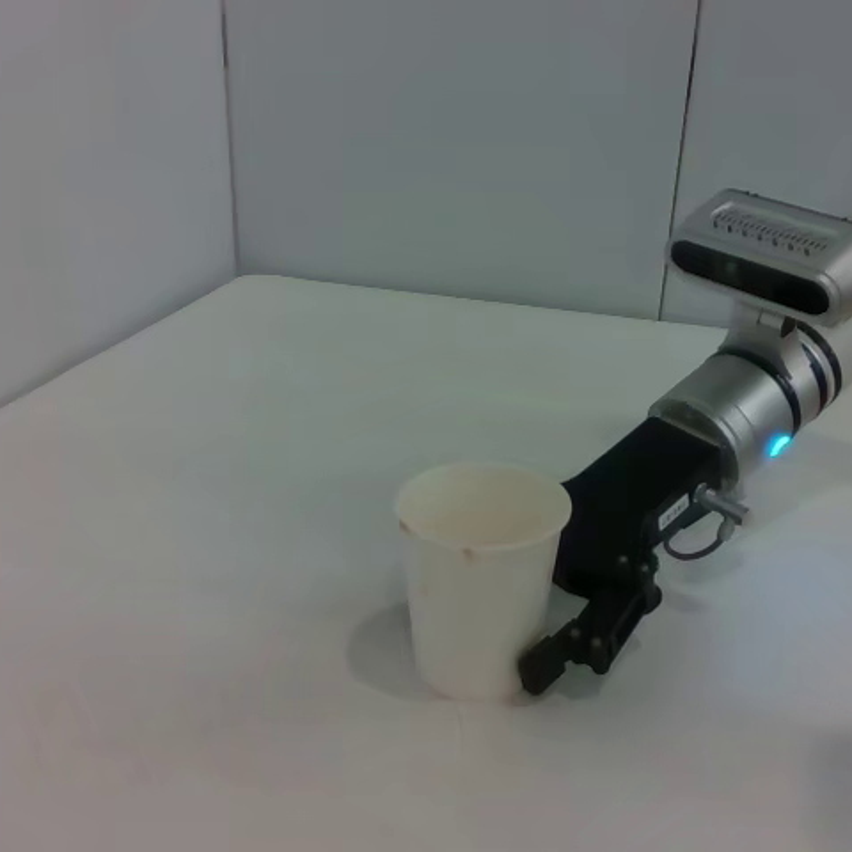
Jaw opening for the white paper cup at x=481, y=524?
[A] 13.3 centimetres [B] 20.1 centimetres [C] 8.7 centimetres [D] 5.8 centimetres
[D] 5.8 centimetres
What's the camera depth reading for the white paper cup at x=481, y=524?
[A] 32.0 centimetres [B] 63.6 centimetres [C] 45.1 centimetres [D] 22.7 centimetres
[C] 45.1 centimetres
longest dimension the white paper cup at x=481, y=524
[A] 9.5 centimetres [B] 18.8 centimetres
[A] 9.5 centimetres
